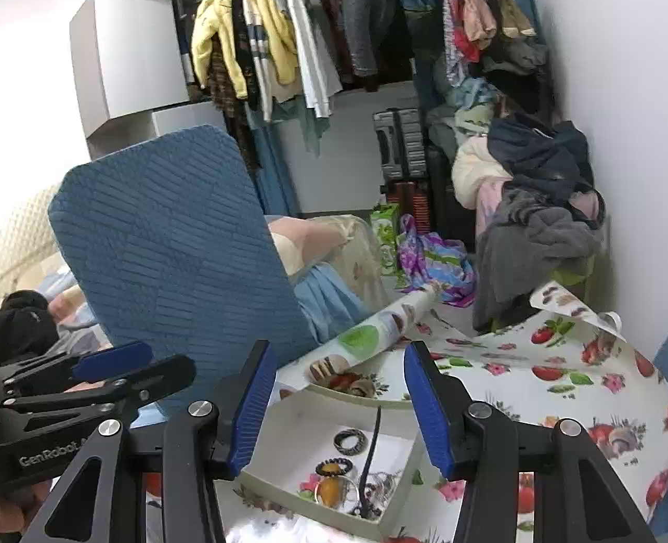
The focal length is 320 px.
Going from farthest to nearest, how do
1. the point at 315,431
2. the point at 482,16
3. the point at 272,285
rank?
the point at 482,16, the point at 272,285, the point at 315,431

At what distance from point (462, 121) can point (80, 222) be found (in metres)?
1.55

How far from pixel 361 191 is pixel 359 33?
4.836ft

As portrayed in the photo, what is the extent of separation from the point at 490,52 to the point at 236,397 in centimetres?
155.5

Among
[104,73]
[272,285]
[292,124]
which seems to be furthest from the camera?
[292,124]

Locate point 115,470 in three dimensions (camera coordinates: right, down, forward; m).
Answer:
(-0.048, 0.044, 0.048)

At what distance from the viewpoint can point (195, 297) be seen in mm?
440

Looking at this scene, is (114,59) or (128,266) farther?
(114,59)

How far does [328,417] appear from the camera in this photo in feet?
1.64

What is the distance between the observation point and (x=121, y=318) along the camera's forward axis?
33.3 cm

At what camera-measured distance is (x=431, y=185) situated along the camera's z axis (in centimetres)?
165.1

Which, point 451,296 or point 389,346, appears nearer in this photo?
point 389,346

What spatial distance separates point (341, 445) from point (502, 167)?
3.471ft

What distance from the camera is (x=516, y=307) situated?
2.957ft

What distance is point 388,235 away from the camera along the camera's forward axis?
1.59m

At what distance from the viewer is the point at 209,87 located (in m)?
1.42

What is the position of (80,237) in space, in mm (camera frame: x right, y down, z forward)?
(-299, -39, 289)

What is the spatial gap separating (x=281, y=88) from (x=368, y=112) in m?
0.89

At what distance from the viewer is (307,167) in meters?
2.56

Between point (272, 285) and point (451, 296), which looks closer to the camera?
point (272, 285)

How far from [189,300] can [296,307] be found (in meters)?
0.24

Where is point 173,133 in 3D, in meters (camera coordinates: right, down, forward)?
(-0.243, -0.208, 0.409)

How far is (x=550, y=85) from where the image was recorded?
1.09 meters
